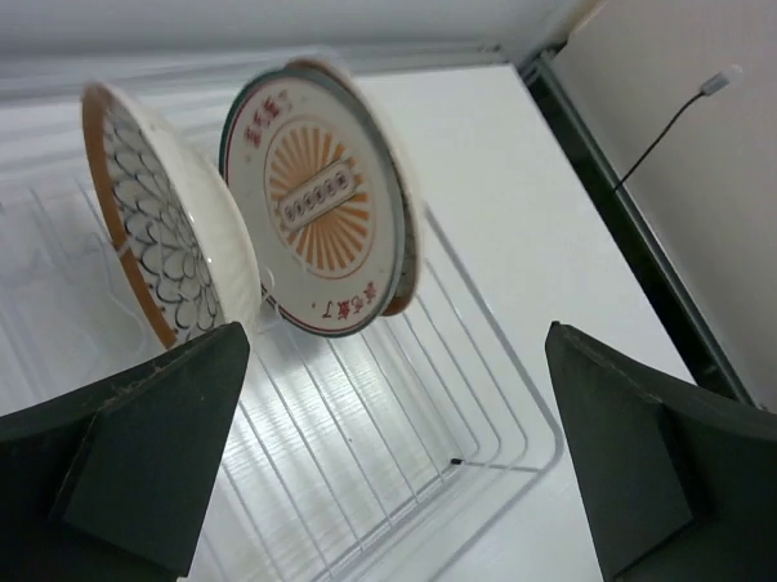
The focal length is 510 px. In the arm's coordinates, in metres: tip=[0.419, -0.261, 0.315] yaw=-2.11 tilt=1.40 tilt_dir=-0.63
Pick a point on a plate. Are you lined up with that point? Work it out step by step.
Plate: at (307, 170)
Spot straight below the gripper: (224, 469)
Error right in the picture ~ 0.007 m
Error up in the picture ~ 0.199 m
Picture right, in the arm's axes = (cos(yaw), sin(yaw)) = (cos(-2.11), sin(-2.11)) = (-0.513, -0.858)
Picture up, in the arm's axes = (-sin(yaw), cos(yaw)) = (0.858, -0.513)
Move = error right * picture right + error up * picture up = 0.007 * (-0.513, -0.858) + 0.199 * (0.858, -0.513) = (0.167, -0.108) m
Target = tip + move = (0.419, -0.261) + (0.167, -0.108) = (0.586, -0.369) m
Distance to move = sqrt(0.167**2 + (-0.108)**2) = 0.199 m
Lined up (within 0.02 m)? 0.199 >= 0.02, so no
